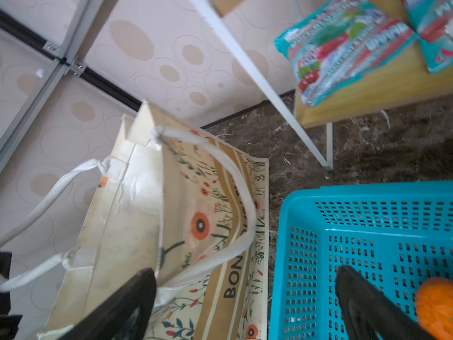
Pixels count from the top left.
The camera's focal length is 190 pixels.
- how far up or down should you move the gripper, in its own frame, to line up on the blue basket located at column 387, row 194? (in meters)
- down: 0.045 m
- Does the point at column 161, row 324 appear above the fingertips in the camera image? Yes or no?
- no
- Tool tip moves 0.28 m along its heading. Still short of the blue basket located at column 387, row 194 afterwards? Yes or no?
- no
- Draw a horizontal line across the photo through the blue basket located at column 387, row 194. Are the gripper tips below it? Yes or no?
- yes
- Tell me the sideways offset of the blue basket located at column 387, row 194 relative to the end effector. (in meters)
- right: 0.177 m
